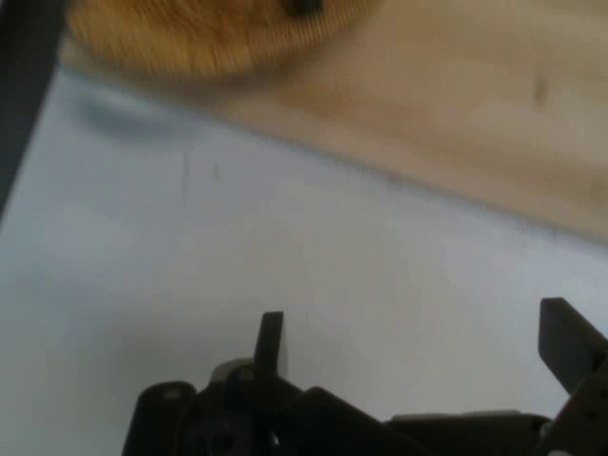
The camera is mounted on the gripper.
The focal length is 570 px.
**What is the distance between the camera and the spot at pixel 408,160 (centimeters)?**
~38.9cm.

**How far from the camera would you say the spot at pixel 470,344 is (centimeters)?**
~37.8cm.

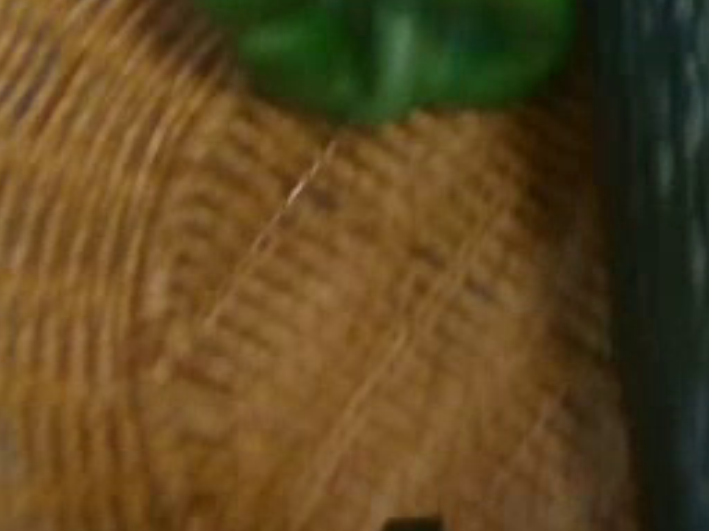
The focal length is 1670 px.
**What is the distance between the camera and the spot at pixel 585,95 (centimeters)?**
~31.2cm.

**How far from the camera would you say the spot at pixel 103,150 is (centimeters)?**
~31.8cm.

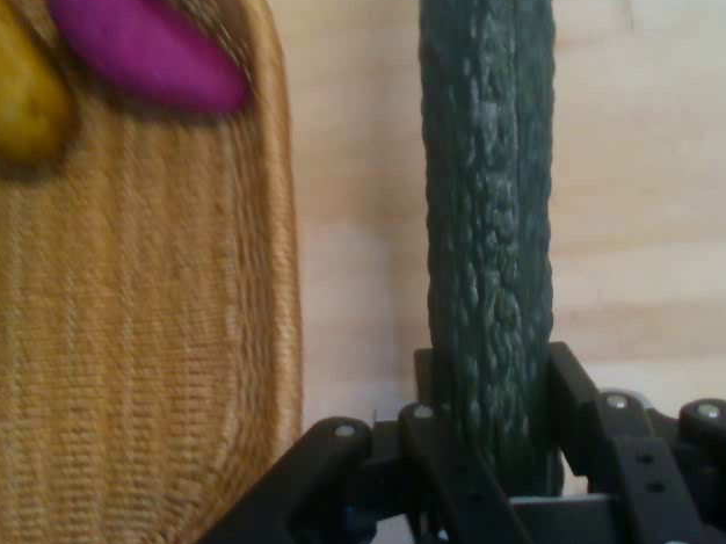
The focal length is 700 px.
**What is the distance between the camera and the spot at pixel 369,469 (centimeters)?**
~13.2cm.

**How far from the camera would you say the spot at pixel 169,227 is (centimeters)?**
~33.0cm.

